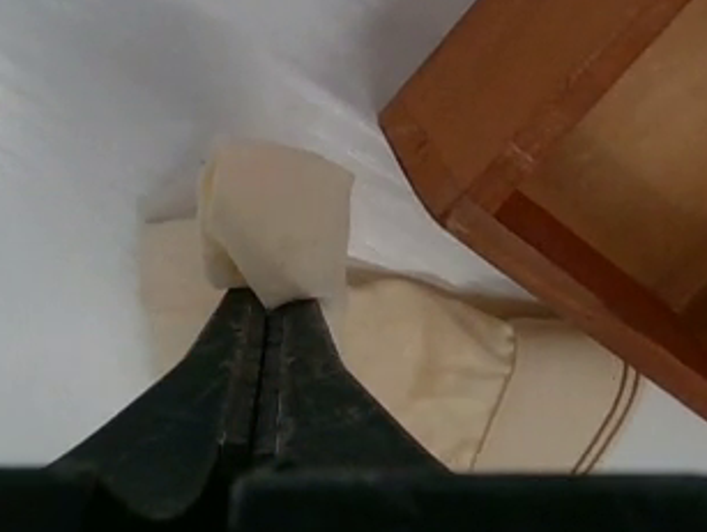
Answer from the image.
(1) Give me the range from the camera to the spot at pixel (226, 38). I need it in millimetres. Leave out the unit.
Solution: 168
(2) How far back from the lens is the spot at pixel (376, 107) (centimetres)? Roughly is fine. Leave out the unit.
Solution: 18
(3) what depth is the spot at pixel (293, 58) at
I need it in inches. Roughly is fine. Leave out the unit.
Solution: 7
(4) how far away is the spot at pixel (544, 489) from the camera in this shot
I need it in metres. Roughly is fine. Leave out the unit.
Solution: 0.04
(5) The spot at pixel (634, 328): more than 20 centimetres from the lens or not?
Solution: Nope.
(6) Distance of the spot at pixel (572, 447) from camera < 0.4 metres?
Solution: Yep.
